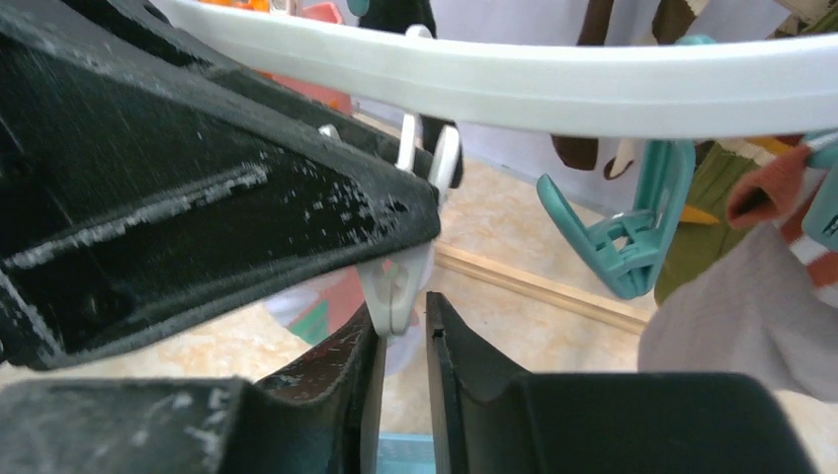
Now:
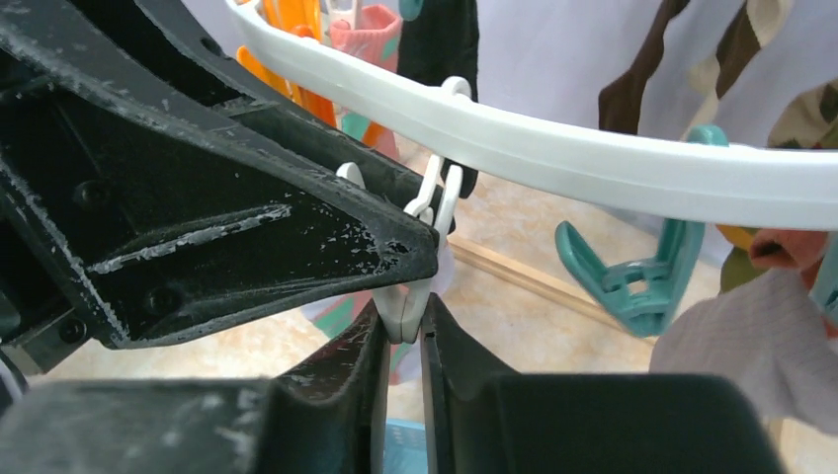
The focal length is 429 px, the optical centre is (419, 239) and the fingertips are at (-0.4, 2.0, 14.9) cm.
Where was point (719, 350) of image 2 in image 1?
[707, 327]
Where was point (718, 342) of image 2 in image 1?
[705, 319]
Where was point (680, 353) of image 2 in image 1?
[667, 339]
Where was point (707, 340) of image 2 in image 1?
[693, 320]
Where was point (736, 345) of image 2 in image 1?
[723, 318]
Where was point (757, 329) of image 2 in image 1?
[742, 298]
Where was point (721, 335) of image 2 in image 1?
[707, 312]
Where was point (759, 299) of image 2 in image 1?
[741, 267]
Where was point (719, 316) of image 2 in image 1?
[703, 294]
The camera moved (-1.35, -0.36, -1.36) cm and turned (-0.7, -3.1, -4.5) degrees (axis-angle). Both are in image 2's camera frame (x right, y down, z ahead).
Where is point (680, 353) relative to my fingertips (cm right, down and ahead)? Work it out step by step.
Match in image 1: (667, 339)
Lens distortion: small
Corrected for the turn = (667, 339) rotated by (0.7, 3.1, 4.5) degrees = (689, 357)
Shift in x = 689 - 680 = 9 px, too small to triangulate
Estimated depth ~ 22.3 cm
Right of the camera ~ 13.8 cm
Down from the camera ~ 6.0 cm
From the fingertips = (right, down, depth) - fingertips = (13.8, 6.0, 22.3) - (-0.4, 2.0, 14.9) = (14.2, 4.0, 7.4) cm
Between the fingers? no
